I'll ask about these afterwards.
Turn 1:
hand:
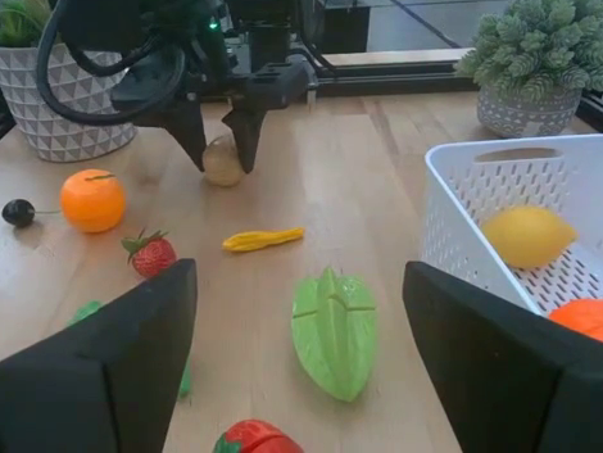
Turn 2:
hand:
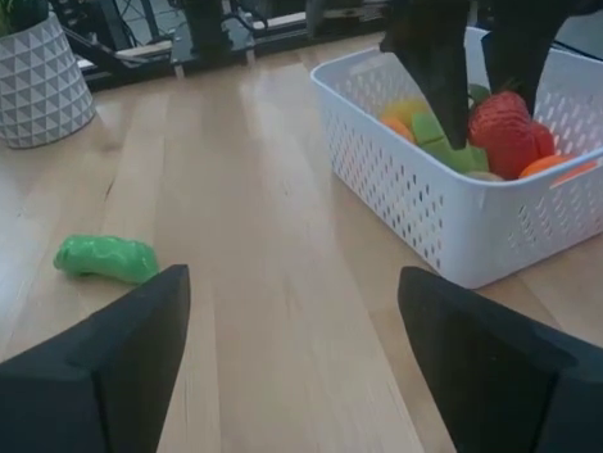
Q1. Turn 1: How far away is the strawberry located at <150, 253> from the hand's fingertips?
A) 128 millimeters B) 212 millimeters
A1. B)

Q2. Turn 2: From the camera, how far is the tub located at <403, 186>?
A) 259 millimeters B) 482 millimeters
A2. A)

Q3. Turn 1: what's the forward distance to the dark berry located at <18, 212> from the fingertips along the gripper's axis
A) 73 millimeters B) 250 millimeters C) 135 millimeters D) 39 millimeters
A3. B)

